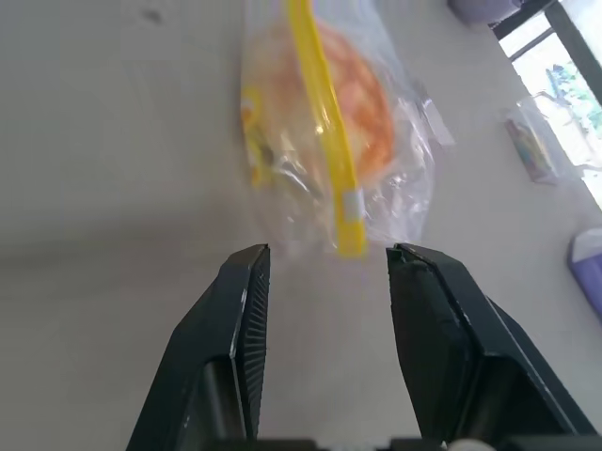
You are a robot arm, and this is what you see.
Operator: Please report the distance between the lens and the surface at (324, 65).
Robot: 12.7 centimetres
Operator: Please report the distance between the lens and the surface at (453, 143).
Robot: 31.7 centimetres
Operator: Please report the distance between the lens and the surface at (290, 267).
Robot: 15.3 centimetres
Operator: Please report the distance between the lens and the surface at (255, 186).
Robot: 16.4 centimetres
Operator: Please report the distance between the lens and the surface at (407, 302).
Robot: 7.9 centimetres
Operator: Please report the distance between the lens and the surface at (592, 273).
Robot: 34.7 centimetres
